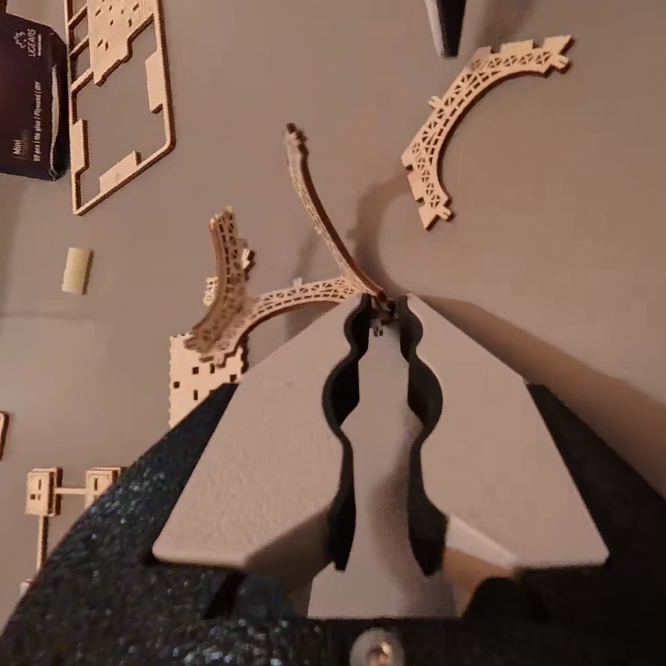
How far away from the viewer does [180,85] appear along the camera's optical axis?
24.9 centimetres

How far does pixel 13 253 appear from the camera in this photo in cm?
33.7

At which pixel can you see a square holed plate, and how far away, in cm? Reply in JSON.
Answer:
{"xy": [201, 371], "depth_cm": 20.7}

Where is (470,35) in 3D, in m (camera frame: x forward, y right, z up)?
(0.153, 0.049, 0.101)

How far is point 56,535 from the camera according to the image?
26.0 cm

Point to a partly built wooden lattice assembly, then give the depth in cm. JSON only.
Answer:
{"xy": [303, 295], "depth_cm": 16.5}

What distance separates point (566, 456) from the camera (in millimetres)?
75

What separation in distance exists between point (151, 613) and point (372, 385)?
10.7cm

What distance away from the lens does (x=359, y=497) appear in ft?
0.509

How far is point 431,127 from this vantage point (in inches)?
6.12

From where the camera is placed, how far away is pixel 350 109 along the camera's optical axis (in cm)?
18.1

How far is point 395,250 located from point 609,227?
0.068 m

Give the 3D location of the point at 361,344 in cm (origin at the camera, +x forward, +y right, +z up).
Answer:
(12.6, 0.9, -0.4)

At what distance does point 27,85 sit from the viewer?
30.2 centimetres
